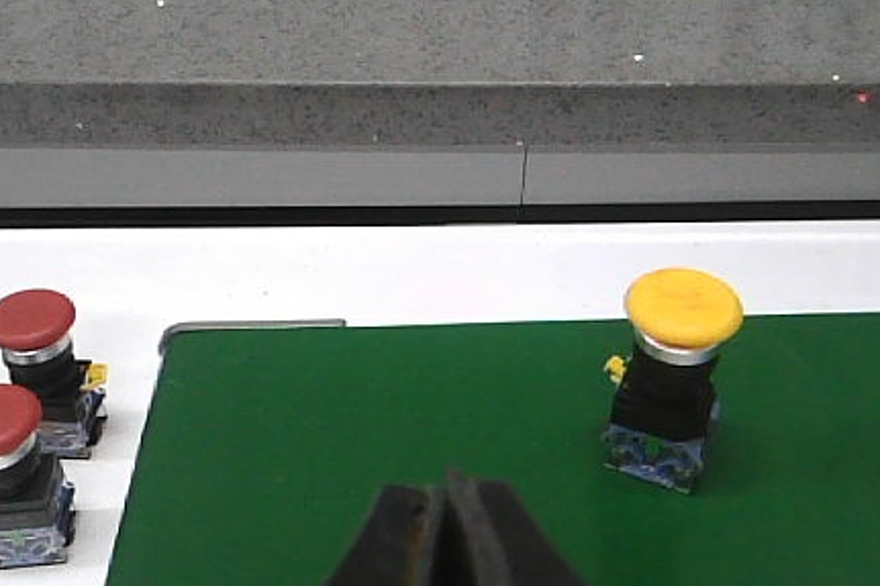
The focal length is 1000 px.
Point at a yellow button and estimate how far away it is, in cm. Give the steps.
Position in the image: (682, 307)
Opposite edges: (625, 308), (742, 308)
Size in the image = 742 - 625 = 117 px
Physical size ≈ 3.9 cm
Distance = focal length * physical size / size in the image = 1000 * 3.9 / 117 = 33.3 cm
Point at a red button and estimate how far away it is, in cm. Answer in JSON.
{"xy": [29, 321], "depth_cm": 42.7}
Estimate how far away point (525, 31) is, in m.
0.611
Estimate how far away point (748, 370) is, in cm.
41.6
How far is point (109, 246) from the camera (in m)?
0.600
